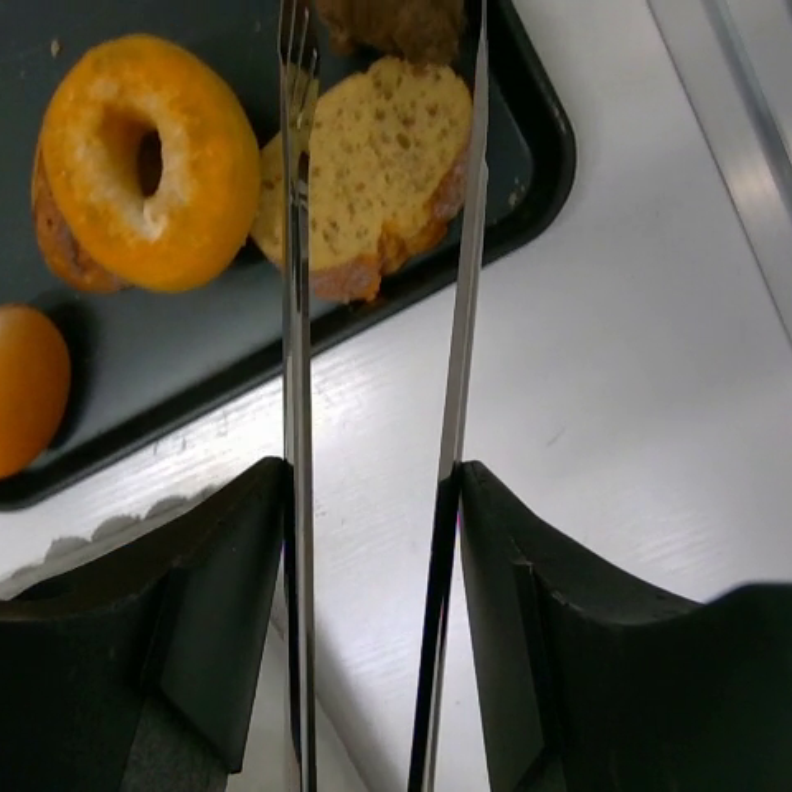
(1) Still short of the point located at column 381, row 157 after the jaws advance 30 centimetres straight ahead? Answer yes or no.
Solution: no
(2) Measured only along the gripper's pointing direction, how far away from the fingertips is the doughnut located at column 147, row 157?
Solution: About 16.0 centimetres along the axis.
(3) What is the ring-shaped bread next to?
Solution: It is next to a slice of bread.
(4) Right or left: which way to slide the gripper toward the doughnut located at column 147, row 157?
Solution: Left, judging by the image.
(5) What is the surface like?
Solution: It is a shiny, pale grey or white surface.
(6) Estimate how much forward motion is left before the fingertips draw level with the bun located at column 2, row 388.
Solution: 10.4 centimetres more.
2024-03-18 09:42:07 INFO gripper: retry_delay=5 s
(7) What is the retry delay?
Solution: The retry delay is 5 s.
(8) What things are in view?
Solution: Ring-shaped bread, bread slice, brown egg-shaped item, brown lump, dark tray, fork, gripper
